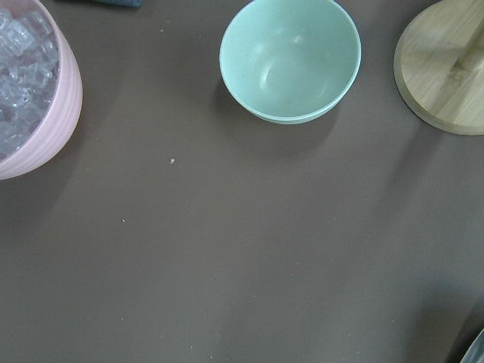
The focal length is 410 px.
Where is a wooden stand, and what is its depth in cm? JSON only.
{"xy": [472, 57], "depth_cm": 39.0}
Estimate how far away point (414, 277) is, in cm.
39.6
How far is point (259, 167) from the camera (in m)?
0.430
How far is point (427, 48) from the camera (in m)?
0.420
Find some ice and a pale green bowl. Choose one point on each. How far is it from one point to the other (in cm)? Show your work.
Ice: pixel (21, 43), depth ~ 40.6 cm
Pale green bowl: pixel (291, 52), depth ~ 43.5 cm
Offset in the image plane ~ 27.2 cm
Depth offset = 43.5 - 40.6 = 2.9 cm
Straight-line distance = sqrt(offset in the image plane**2 + depth offset**2) = sqrt(27.2**2 + 2.9**2) = 27.4 cm
